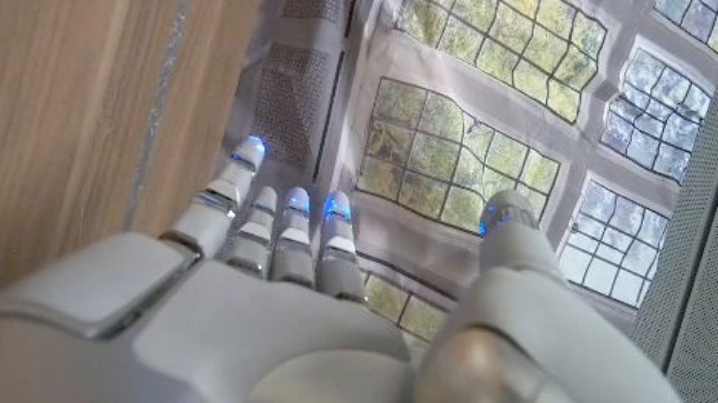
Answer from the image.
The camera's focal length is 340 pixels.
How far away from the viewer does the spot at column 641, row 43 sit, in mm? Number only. 635
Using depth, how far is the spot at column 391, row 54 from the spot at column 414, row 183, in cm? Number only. 17.9
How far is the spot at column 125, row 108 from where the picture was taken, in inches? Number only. 9.0
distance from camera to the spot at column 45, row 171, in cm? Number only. 16.7
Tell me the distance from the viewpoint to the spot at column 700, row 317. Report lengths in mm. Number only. 1235
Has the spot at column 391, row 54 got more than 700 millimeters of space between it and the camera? no
